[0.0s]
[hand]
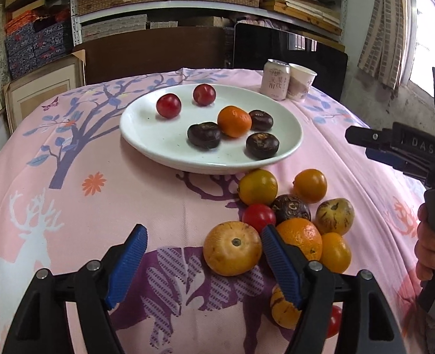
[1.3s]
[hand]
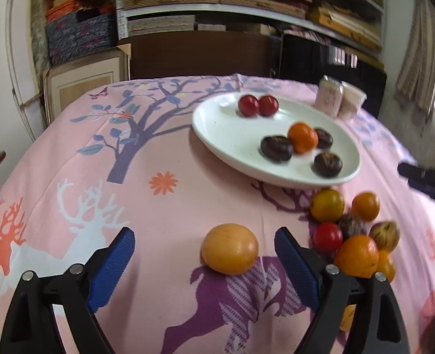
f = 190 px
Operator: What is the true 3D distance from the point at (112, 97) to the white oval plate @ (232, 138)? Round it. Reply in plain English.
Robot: That's roughly 0.34 m.
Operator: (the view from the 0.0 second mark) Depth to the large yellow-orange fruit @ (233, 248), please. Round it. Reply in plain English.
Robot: That's 0.13 m.
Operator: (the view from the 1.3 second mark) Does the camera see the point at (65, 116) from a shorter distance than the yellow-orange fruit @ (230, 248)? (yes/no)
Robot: no
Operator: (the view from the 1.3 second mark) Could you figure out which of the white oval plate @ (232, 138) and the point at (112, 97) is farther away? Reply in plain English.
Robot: The more distant is the point at (112, 97).
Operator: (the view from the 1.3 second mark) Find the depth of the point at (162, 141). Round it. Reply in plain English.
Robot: I'd estimate 0.26 m.
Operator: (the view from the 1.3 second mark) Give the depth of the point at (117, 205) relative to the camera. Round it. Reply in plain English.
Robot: It's about 0.18 m away.
